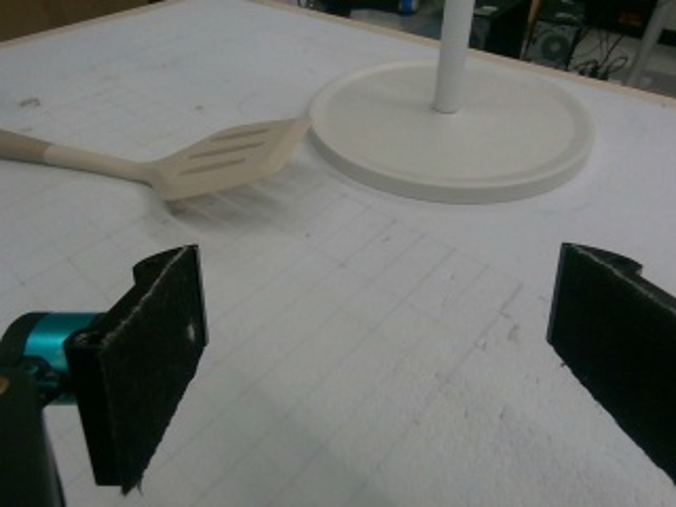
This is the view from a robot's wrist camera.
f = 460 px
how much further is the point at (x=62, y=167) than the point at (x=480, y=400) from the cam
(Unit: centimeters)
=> 13.5 cm
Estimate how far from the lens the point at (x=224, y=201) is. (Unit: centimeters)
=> 28.4 cm
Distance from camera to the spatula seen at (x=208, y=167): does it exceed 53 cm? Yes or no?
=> no
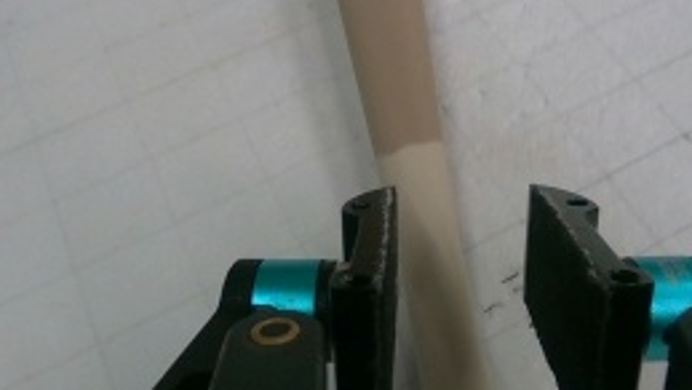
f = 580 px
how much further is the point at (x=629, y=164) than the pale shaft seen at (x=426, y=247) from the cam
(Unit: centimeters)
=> 2.6 cm
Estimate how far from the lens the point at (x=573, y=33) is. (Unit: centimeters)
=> 15.3 cm
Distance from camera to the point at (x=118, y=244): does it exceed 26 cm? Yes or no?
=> no
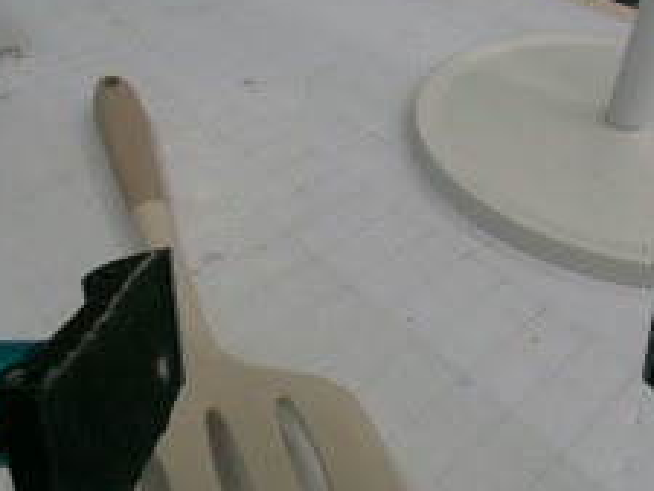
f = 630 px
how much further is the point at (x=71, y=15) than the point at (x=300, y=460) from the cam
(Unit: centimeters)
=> 25.4 cm
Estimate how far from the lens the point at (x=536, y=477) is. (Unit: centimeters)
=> 18.3 cm
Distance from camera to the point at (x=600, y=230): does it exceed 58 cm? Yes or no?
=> no
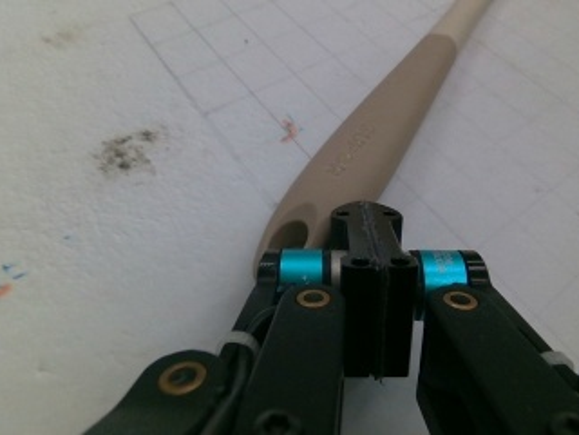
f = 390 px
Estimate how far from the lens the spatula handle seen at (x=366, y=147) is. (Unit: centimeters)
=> 11.1 cm
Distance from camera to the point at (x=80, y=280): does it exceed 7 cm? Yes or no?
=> yes
